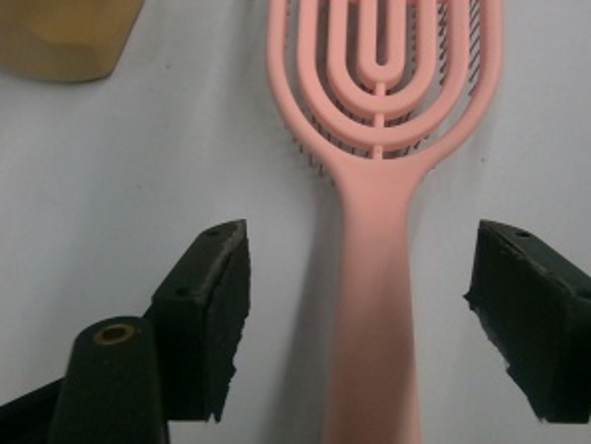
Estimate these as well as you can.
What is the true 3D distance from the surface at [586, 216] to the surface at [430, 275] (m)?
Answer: I'd say 0.067 m.
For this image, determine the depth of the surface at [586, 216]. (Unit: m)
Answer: About 0.159 m.
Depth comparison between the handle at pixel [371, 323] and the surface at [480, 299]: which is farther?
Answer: It would be the handle at pixel [371, 323].
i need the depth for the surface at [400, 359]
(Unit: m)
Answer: It's roughly 0.119 m from the lens.
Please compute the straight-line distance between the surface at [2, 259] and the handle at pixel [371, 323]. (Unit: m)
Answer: Estimated: 0.128 m.
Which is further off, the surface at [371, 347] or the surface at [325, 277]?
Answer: The surface at [325, 277] is further away.
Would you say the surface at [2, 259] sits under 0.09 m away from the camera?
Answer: no
